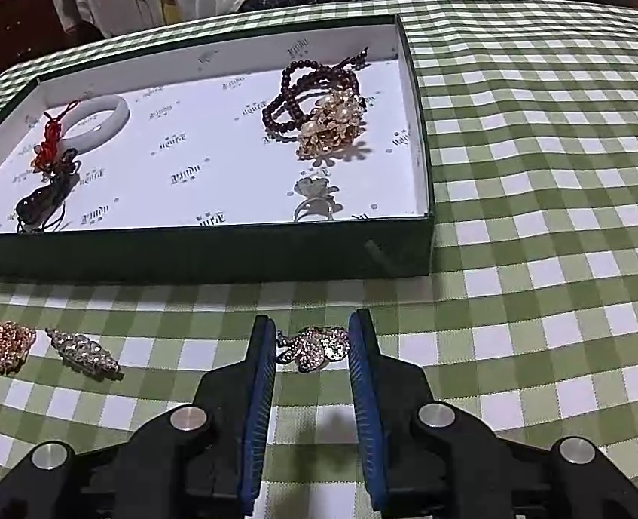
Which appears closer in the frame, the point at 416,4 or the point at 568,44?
the point at 568,44

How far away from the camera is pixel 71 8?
1.928 metres

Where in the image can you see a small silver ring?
(317, 203)

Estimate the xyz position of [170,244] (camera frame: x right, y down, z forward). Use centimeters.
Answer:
(-6.1, -0.6, 18.4)

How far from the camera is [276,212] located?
0.746 feet

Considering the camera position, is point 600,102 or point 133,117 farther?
point 133,117

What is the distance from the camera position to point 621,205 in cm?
19.7

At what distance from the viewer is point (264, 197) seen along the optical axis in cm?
23.5

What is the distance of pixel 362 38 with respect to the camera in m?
0.308

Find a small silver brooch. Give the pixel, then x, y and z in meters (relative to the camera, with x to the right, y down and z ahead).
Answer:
(312,345), at (-0.003, 0.033, 0.177)

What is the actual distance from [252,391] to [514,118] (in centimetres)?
23.6

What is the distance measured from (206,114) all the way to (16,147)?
186 millimetres

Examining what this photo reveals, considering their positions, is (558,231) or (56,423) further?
(558,231)

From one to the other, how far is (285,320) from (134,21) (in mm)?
1008

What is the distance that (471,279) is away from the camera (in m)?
0.186

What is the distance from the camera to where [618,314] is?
6.32 inches

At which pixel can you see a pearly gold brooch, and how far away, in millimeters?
(330, 120), 245 millimeters

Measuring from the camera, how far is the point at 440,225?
0.685ft

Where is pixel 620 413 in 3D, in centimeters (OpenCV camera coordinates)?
(10.8, 5.8, 13.5)

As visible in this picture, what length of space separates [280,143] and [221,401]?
20.1cm
